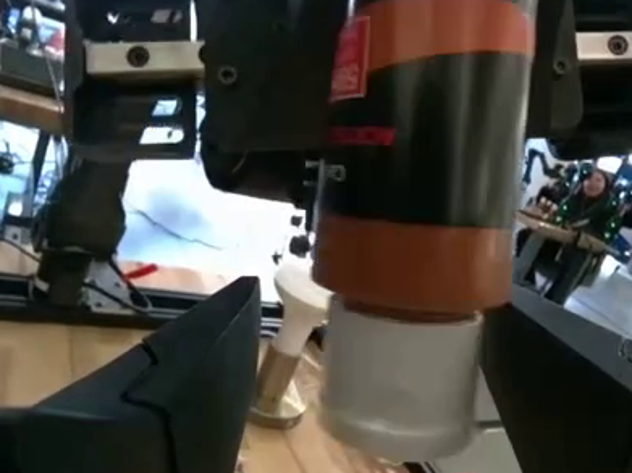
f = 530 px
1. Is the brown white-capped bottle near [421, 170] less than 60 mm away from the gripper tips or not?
yes
